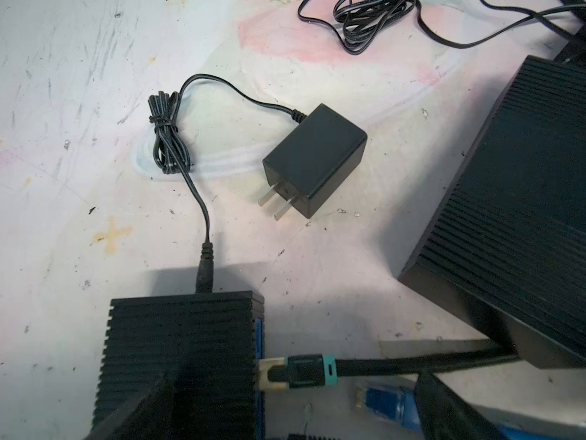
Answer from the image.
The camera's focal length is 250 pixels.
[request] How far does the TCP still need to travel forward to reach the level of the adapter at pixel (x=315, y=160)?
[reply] 7.2 centimetres
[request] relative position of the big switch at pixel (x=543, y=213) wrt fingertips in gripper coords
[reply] 11.0 centimetres to the right, then 5.0 centimetres up, then 3.7 centimetres forward
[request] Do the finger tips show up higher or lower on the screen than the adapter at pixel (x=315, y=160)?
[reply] lower
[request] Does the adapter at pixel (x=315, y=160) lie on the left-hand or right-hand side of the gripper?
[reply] right
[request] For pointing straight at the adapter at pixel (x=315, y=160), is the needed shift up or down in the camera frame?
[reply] up
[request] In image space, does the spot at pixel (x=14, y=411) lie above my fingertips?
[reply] no
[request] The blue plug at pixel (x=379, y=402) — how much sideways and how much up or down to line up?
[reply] 4.1 centimetres to the right, then 2.4 centimetres down
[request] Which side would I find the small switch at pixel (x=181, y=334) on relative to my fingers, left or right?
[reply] left
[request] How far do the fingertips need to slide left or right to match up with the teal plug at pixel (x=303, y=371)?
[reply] 0.6 centimetres to the right
